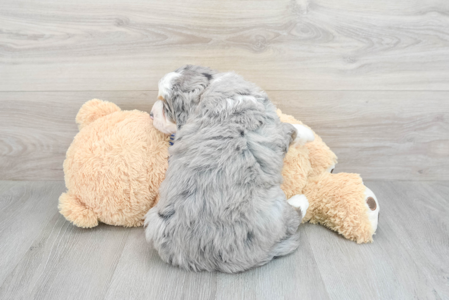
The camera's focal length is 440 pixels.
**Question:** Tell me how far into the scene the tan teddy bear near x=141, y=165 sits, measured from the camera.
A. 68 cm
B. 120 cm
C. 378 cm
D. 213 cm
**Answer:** A

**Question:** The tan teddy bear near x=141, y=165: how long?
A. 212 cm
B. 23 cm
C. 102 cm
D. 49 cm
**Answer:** D

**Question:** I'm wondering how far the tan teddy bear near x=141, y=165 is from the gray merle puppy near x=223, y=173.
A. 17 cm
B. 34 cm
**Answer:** A

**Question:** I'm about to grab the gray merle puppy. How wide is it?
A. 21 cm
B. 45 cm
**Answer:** A

